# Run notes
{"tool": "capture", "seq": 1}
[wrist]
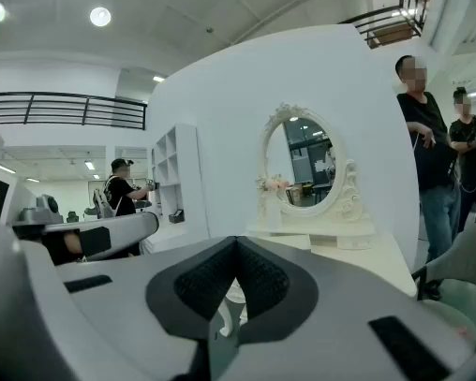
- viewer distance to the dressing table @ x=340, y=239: 22.9 inches
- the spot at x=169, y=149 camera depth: 58.6 inches
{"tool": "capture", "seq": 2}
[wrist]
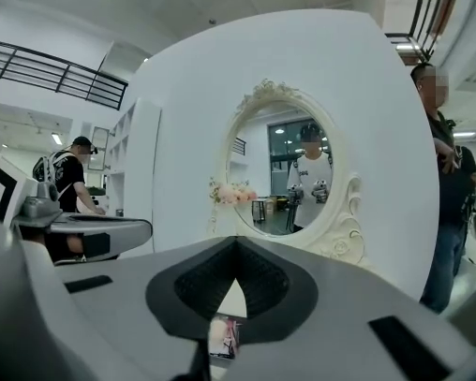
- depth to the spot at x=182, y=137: 33.8 inches
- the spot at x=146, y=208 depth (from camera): 42.7 inches
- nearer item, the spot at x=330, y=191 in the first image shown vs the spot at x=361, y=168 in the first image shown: the spot at x=361, y=168 in the first image shown
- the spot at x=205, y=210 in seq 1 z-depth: 60.4 inches
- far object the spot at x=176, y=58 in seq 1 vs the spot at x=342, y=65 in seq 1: the spot at x=176, y=58 in seq 1
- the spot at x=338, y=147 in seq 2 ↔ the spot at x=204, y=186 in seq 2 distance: 24.8 inches
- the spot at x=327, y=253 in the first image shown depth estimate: 23.6 inches
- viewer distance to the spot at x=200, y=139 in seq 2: 30.0 inches
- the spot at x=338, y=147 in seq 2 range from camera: 15.5 inches
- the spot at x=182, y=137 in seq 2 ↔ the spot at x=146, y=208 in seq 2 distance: 27.1 inches
